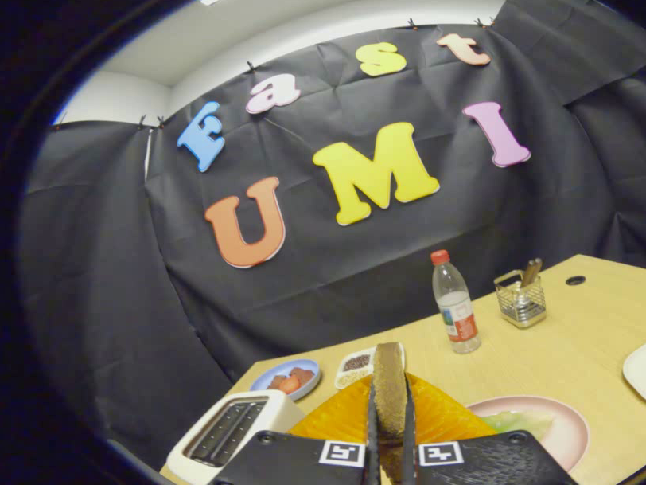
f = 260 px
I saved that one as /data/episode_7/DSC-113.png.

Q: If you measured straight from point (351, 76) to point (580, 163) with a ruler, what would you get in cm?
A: 99.6
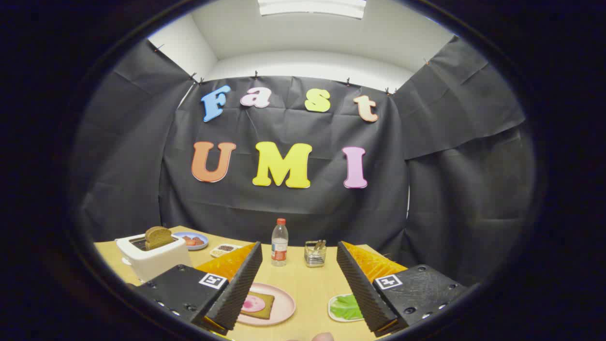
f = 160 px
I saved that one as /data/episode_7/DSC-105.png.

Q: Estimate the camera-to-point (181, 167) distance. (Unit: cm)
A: 83.1
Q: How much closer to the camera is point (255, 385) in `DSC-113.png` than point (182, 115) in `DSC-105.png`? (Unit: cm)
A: 30.1
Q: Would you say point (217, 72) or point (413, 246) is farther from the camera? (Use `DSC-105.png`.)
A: point (217, 72)
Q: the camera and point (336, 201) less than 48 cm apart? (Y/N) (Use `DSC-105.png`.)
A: N
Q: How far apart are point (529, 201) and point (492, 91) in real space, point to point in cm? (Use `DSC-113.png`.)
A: 53.7
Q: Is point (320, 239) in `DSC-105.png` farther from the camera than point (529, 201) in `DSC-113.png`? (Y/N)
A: Y
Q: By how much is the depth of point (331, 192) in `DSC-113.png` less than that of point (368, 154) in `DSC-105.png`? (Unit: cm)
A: 15.2
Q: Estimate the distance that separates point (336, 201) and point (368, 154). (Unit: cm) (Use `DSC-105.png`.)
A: 42.9
